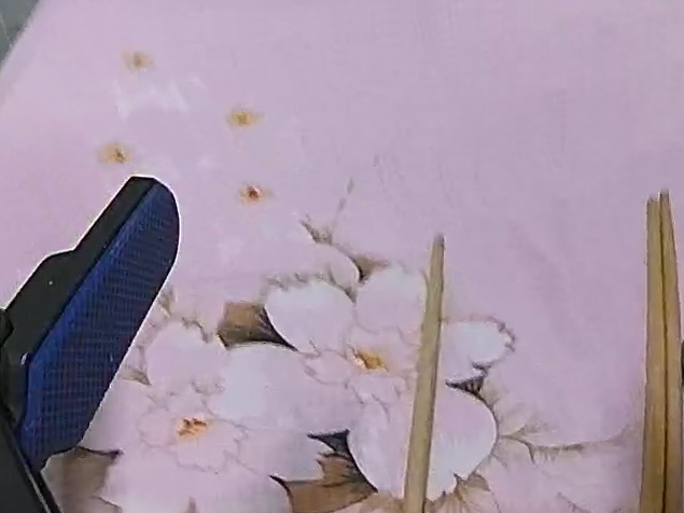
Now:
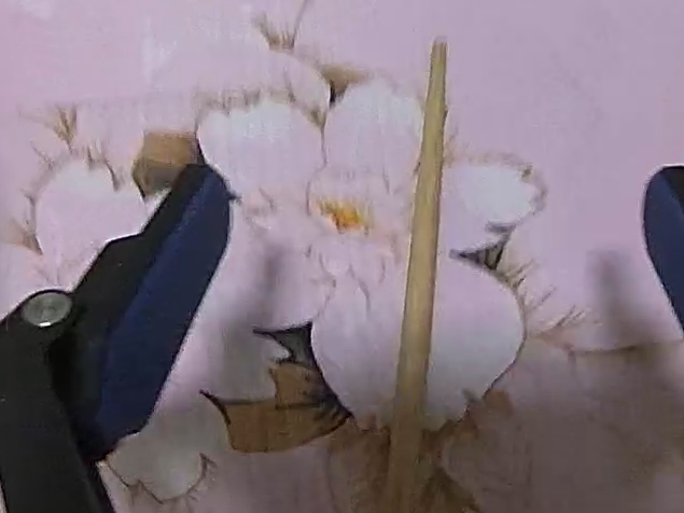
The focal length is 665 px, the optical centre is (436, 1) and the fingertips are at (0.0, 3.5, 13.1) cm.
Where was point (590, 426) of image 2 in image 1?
[546, 499]
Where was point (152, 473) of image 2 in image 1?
out of view
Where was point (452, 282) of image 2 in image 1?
[447, 402]
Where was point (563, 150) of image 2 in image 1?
[532, 309]
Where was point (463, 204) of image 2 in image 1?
[455, 350]
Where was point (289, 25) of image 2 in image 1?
[328, 225]
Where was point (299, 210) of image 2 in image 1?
[339, 356]
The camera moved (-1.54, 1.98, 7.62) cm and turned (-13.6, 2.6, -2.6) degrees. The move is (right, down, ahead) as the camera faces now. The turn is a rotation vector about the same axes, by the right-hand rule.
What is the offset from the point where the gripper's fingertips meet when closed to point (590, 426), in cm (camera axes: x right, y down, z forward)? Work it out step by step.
In image 1: (546, 499)
Lens distortion: too large to triangulate
Estimated depth ≈ 13.1 cm
Right of the camera ≈ 3.7 cm
Down from the camera ≈ 10.1 cm
From the fingertips = (right, down, depth) - fingertips = (3.7, 10.1, 13.1) - (0.0, 3.5, 13.1) = (3.7, 6.6, 0.0) cm
Would closing now pinch that exact spot? no
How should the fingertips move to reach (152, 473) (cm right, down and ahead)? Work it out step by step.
In image 1: out of view, so can't triangulate
Estimated depth ≈ 11.2 cm
Right of the camera ≈ -6.5 cm
Down from the camera ≈ 10.7 cm
From the fingertips = (right, down, depth) - fingertips = (-6.5, 10.7, 11.2) - (0.0, 3.5, 13.1) = (-6.5, 7.2, -1.9) cm
Would closing now pinch that exact spot? no
